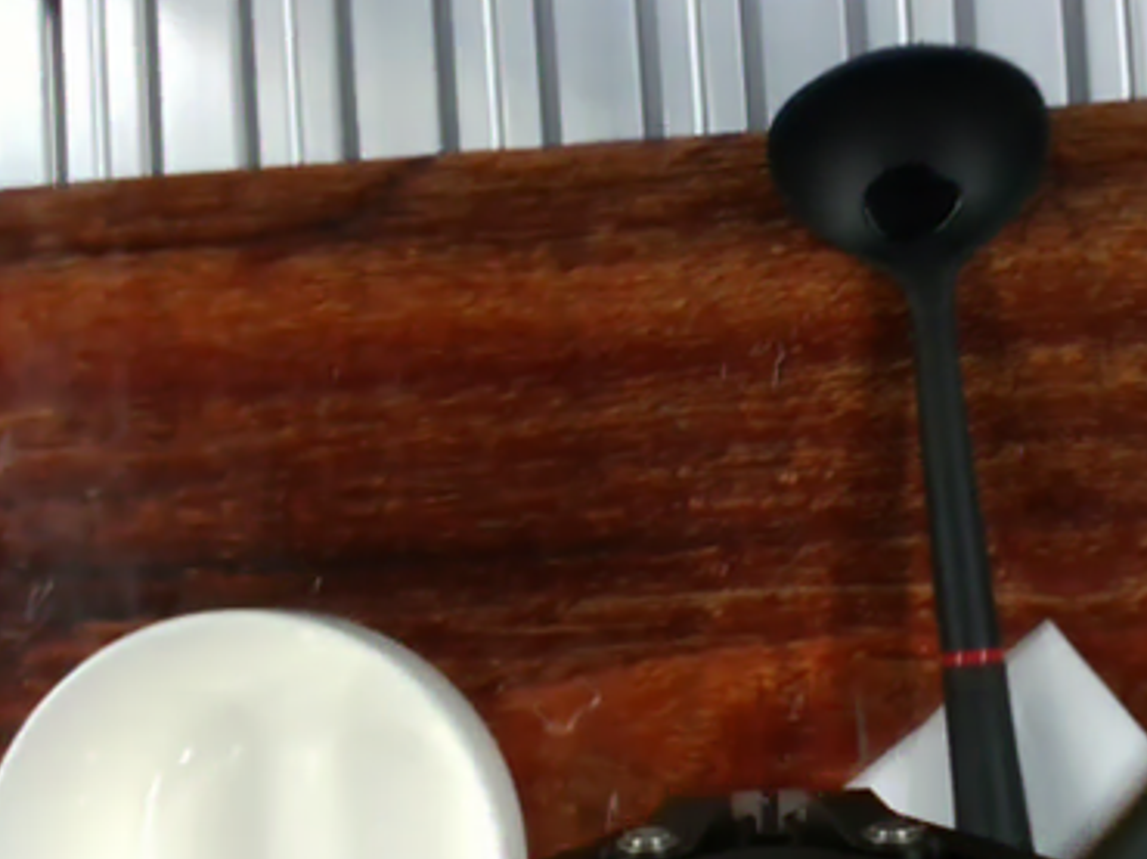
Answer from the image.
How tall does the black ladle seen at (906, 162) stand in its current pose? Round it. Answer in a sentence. It's 0.05 m tall.
